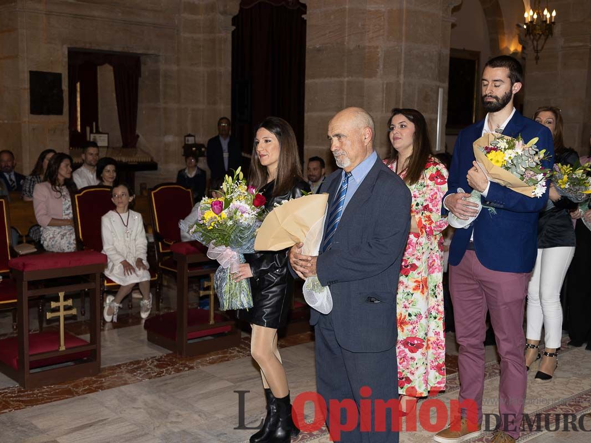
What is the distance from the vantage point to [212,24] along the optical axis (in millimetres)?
11736

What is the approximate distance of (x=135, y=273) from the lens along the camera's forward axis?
5900mm

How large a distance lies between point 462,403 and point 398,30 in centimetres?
429

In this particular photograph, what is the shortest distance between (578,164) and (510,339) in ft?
4.22

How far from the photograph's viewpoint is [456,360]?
5.08m

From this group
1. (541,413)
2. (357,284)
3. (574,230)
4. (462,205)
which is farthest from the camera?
(574,230)

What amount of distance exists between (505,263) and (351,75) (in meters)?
4.10

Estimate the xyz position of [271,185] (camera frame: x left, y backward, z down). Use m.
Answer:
(0.12, -3.53, -0.19)

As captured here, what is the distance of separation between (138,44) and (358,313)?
31.7ft

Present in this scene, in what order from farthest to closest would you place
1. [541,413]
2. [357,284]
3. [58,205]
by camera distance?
[58,205] → [541,413] → [357,284]

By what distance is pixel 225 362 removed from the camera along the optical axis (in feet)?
16.2

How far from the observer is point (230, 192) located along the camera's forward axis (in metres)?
3.26

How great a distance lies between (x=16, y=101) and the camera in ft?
33.6

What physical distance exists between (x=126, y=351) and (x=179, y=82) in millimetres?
7558

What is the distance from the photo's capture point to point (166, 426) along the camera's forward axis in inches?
151

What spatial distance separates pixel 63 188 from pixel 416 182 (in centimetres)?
409

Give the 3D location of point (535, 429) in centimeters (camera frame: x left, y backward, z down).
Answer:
(-136, -386, 118)

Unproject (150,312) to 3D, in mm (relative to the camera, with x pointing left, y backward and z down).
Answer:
(1342, -6295, 840)

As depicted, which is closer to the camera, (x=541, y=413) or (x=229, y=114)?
(x=541, y=413)

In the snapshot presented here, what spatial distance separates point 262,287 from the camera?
3.45m

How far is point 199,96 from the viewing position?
1186cm

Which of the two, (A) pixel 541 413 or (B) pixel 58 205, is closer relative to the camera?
(A) pixel 541 413

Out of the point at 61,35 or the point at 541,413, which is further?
the point at 61,35
